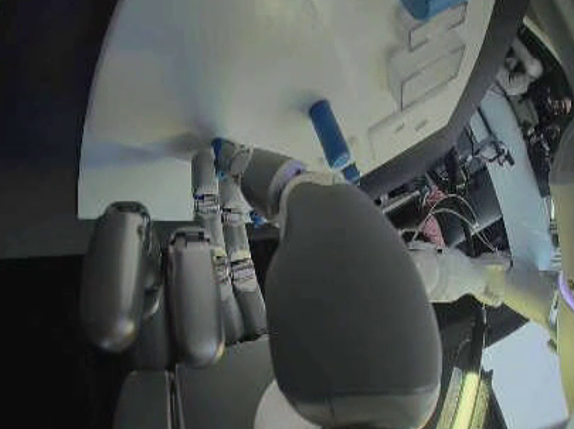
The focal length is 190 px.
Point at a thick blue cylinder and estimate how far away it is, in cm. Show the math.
Pixel: (335, 149)
Opposite edges: (317, 102), (342, 166)
Size in pixels = √((342 - 317)² + (166 - 102)²) = 69 px
True size ≈ 4.2 cm
Depth = focal length · true size / size in pixels = 190 · 4.2 / 69 = 11.6 cm
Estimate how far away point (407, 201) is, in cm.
155.1
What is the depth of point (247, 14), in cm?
6.3
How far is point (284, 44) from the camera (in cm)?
8.3
